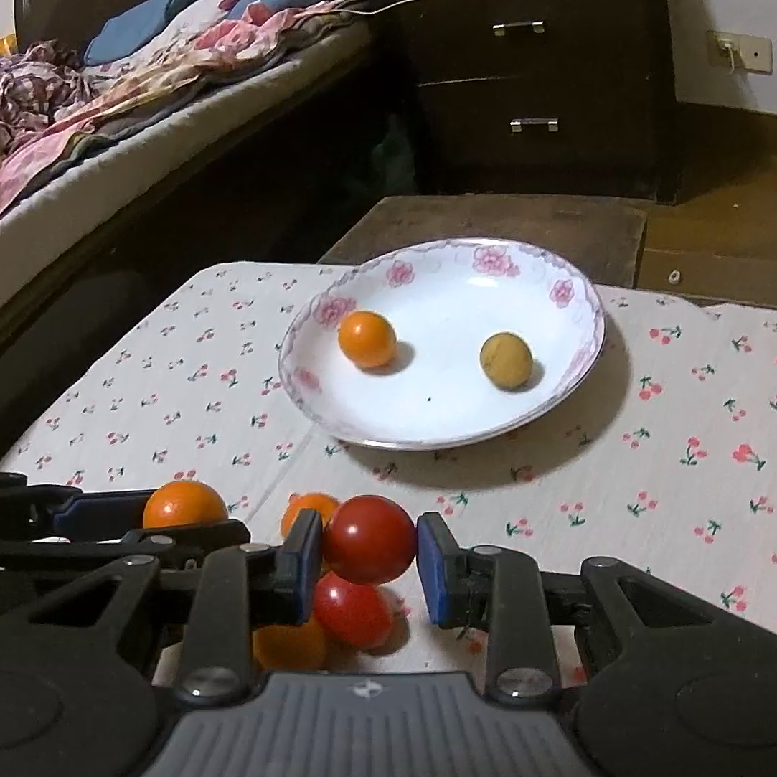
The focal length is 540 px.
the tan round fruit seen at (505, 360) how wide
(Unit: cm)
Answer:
approx. 2.8 cm
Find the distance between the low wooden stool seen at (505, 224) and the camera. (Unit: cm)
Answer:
approx. 45.0 cm
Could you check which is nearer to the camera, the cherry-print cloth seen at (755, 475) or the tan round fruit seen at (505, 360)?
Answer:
the cherry-print cloth
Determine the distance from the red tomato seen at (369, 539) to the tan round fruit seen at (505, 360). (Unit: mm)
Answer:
approx. 161 mm
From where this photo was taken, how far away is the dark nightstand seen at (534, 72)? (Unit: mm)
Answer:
approx. 818 mm
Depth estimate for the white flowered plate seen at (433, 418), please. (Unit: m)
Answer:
approx. 0.281 m
